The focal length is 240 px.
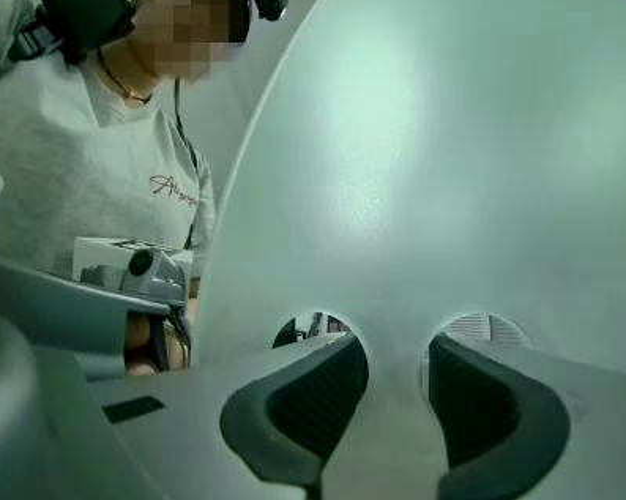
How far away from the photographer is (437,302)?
0.317 feet

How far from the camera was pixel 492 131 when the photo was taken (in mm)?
86

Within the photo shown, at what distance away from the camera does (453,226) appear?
9.4 centimetres

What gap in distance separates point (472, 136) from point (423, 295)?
0.083m

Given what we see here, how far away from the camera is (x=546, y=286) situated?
3.03 inches

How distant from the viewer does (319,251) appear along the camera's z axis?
0.386 ft

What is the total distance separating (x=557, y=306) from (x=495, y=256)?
0.043 metres

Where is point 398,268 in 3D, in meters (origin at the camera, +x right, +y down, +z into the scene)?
(0.038, 0.009, 0.104)

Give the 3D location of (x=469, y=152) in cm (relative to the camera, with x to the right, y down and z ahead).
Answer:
(7.3, -4.7, 9.1)

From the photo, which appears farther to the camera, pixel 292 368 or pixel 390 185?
pixel 390 185

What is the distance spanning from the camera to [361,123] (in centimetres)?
11.2

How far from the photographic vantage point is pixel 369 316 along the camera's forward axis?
10.8 cm

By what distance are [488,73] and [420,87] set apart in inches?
1.72

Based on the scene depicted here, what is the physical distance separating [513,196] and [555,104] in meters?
0.069

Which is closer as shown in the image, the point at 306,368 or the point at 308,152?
the point at 306,368

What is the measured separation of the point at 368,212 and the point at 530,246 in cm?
8.1

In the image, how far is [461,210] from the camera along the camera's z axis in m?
0.093

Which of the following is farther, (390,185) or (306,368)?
(390,185)

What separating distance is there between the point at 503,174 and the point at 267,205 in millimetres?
123

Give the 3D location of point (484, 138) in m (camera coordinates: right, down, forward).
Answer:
(0.083, -0.055, 0.088)

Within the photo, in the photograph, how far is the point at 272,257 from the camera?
12.7 cm
